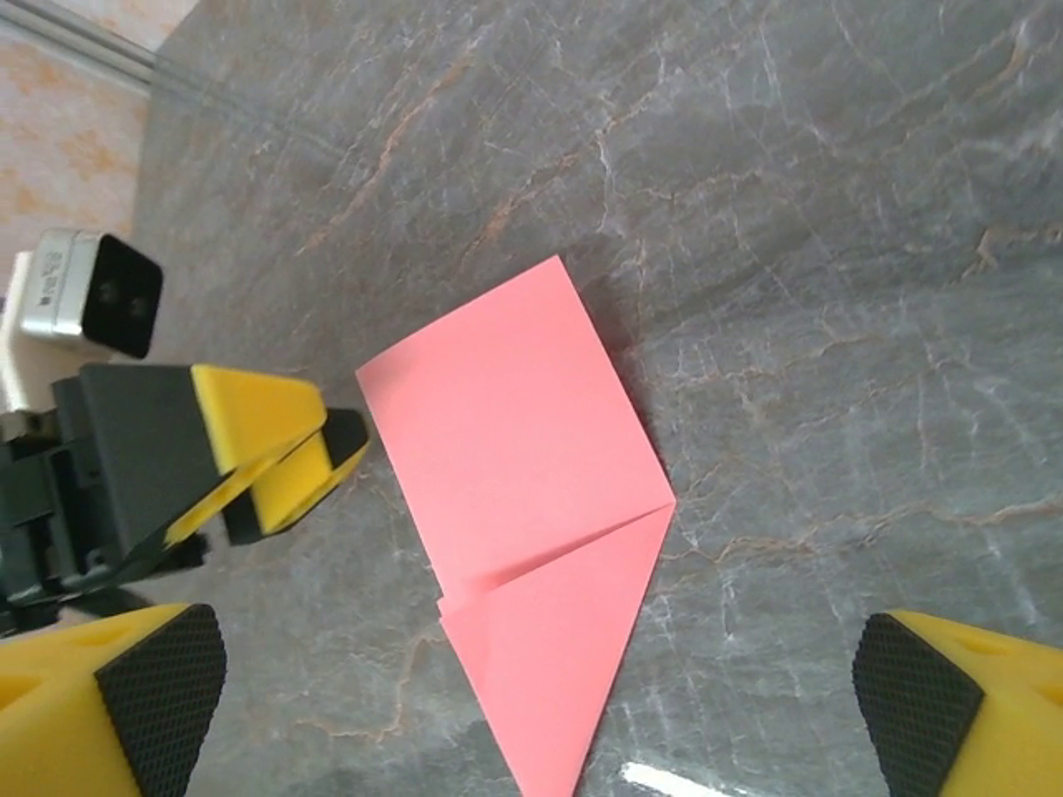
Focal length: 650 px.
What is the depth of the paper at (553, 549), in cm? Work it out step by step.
Real size ≈ 14.4 cm
Opposite edges: (445, 318), (613, 677)
Size in the image = √((613 - 445)² + (677 - 318)²) = 396 px
Distance = focal length · real size / size in the image = 650 · 14.4 / 396 = 23.6 cm
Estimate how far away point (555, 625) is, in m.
0.226
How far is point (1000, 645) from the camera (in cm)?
7.7
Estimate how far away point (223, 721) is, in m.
0.403
